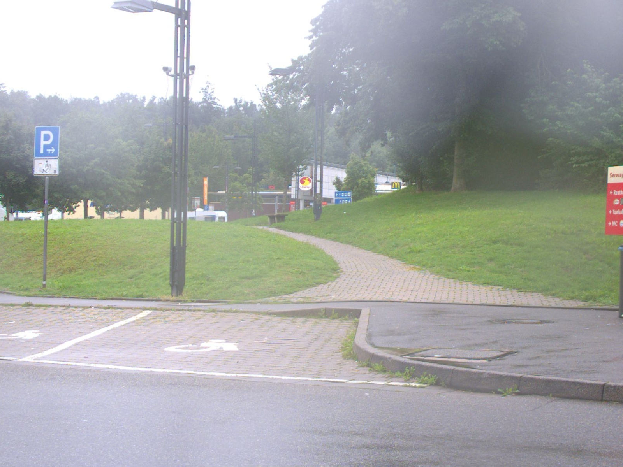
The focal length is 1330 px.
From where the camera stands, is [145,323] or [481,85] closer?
[145,323]

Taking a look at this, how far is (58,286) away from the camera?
83.7 ft

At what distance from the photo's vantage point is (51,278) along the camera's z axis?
27633 mm

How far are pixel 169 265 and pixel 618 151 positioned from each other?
60.9 feet

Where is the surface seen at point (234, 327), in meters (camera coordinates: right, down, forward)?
(-1.04, 1.27, 18.06)

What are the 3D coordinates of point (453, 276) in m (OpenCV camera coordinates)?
(2.66, 0.81, 24.99)

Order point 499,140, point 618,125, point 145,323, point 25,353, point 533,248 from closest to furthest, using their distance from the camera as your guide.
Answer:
point 25,353, point 145,323, point 533,248, point 618,125, point 499,140

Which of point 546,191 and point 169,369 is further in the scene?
point 546,191

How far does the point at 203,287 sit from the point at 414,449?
15.9 meters

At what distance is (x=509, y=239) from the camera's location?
29.5m

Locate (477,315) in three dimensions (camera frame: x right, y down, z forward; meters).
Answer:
(2.26, 1.10, 18.17)

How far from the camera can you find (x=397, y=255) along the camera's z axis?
3111cm

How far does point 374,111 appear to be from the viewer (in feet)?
184

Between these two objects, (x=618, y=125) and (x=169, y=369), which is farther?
(x=618, y=125)

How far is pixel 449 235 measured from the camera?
32.0 meters

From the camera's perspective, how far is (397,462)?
327 inches

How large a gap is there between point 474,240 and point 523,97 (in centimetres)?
1789

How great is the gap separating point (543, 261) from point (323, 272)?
16.3ft

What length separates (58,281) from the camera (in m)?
25.6

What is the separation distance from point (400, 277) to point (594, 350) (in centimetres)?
1120

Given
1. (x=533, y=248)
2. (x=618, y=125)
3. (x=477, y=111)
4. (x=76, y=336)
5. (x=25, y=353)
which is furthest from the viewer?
(x=477, y=111)

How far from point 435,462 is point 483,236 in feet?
73.2

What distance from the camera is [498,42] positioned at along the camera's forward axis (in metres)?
44.0
